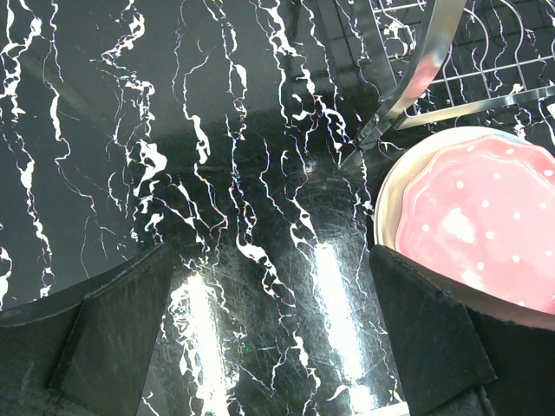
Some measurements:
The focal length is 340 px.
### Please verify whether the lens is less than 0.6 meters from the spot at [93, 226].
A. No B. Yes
B.

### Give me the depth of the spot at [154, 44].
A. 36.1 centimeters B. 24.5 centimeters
A.

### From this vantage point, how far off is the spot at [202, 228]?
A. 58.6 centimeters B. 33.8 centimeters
B.

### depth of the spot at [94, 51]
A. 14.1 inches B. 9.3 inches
A.

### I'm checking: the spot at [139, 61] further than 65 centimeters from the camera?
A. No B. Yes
A.

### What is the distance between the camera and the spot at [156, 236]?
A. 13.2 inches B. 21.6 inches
A.

